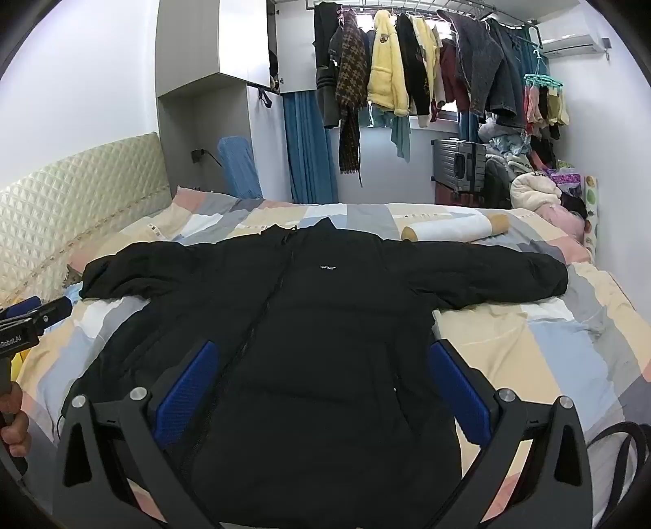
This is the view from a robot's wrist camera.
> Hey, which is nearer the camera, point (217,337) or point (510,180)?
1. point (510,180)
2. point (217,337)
2. point (217,337)
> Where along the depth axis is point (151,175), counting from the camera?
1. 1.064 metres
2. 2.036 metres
1. 1.064 metres
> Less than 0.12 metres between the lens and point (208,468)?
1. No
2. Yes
1. No
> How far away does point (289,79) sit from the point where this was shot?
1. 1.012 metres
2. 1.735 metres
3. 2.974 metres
2. 1.735 metres
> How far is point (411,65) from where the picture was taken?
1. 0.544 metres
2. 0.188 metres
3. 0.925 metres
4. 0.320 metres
3. 0.925 metres
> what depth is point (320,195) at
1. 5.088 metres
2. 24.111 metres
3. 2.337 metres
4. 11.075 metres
3. 2.337 metres
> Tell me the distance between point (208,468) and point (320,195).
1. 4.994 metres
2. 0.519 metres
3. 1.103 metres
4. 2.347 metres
4. 2.347 metres
